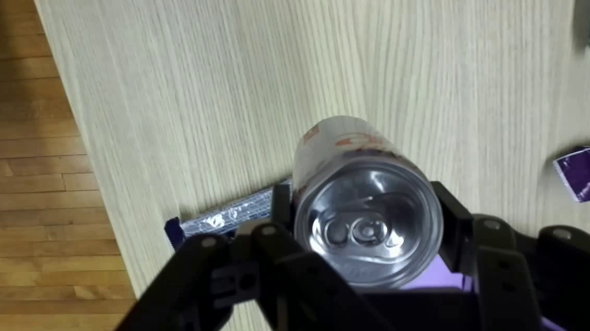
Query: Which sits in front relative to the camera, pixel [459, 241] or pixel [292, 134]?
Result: pixel [459, 241]
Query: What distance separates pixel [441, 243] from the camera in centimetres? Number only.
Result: 14.7
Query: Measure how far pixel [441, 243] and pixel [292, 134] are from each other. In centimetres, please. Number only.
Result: 20.9
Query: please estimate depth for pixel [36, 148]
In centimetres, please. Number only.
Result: 113.8
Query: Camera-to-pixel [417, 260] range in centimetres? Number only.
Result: 14.4
